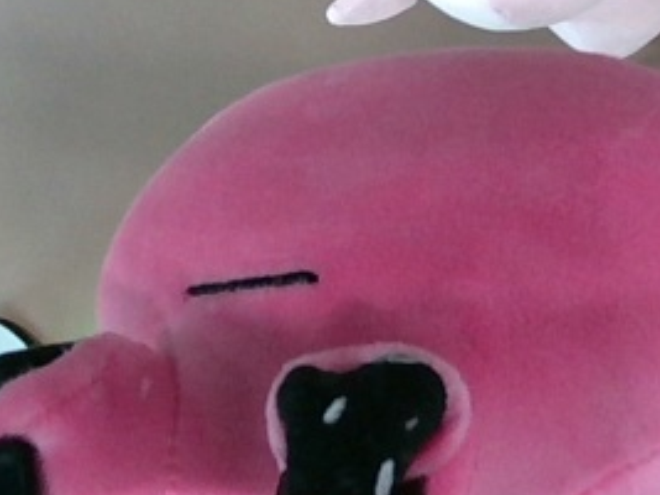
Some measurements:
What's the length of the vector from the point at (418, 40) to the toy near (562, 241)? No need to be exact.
About 42 cm.
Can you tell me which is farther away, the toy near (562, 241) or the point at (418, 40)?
The point at (418, 40) is the more distant one.
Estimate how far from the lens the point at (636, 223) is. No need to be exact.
The camera is 18 cm from the point at (636, 223).
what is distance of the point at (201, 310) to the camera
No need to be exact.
The point at (201, 310) sits about 19 cm away.
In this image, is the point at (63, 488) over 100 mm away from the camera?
yes
